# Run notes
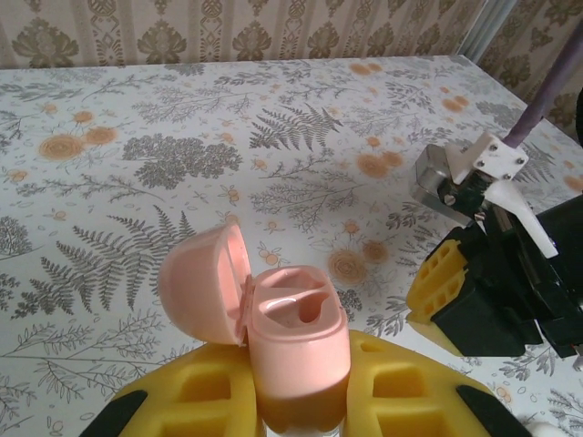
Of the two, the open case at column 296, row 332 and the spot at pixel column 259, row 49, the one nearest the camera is the open case at column 296, row 332.
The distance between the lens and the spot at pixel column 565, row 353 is 0.20m.
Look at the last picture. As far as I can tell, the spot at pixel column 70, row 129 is 0.40m from the camera.
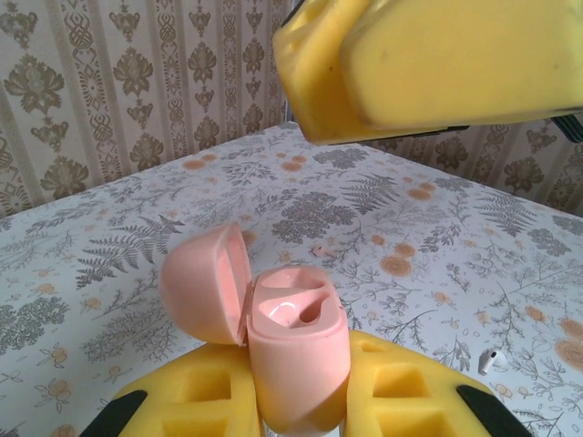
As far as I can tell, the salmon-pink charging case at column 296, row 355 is 0.06m from the camera.
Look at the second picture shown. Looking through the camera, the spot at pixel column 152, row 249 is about 0.45m away.
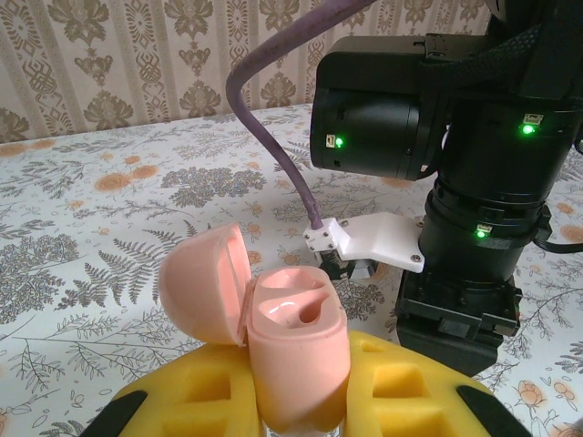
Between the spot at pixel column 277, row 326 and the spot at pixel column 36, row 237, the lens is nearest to the spot at pixel column 277, row 326.
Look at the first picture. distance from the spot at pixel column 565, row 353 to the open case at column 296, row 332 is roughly 0.21m
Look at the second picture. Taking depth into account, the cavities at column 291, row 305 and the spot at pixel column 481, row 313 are 0.39m apart.
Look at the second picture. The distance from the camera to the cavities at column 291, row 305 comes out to 0.08m.
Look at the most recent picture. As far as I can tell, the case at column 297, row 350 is 0.06m from the camera.
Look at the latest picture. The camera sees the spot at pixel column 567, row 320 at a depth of 0.31m.
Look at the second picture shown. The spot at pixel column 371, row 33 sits 0.05m from the camera.
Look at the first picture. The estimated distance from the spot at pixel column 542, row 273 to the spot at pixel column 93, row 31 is 0.54m.
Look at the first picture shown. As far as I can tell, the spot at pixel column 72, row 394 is 0.24m from the camera.
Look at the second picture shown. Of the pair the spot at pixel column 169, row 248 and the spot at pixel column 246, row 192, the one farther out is the spot at pixel column 246, row 192.
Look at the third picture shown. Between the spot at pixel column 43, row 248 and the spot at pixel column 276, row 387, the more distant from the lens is the spot at pixel column 43, row 248.
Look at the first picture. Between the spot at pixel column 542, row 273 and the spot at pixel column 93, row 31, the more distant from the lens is the spot at pixel column 93, row 31.
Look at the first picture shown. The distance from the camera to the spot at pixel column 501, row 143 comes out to 0.16m.
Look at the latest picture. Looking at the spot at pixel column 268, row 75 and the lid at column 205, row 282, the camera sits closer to the lid at column 205, row 282.
